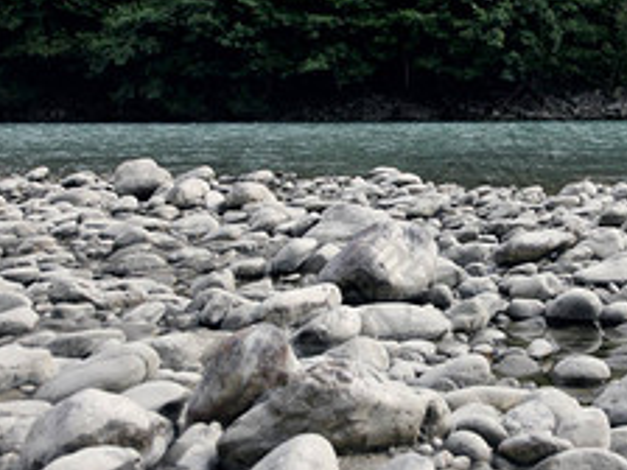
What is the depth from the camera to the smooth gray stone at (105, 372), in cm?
227.7
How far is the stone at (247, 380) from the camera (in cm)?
200.9
